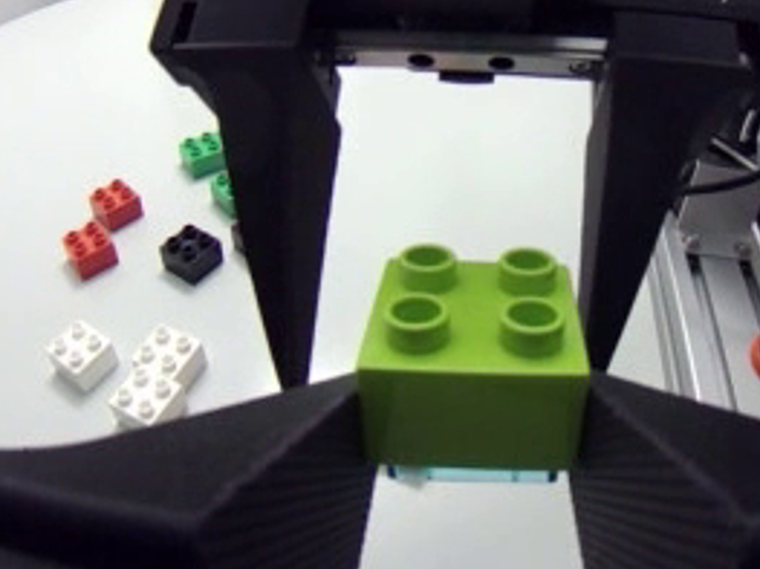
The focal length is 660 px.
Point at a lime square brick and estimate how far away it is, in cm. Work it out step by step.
Pixel: (475, 348)
Endpoints: (360, 354), (588, 361)
Span in pixels = sqrt((588 - 360)^2 + (361 - 354)^2) = 228 px
Physical span: about 3.2 cm
Depth = focal length * physical span / span in pixels = 660 * 3.2 / 228 = 9.3 cm
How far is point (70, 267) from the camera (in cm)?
40.5
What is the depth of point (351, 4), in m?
0.146
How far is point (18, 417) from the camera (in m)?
0.303
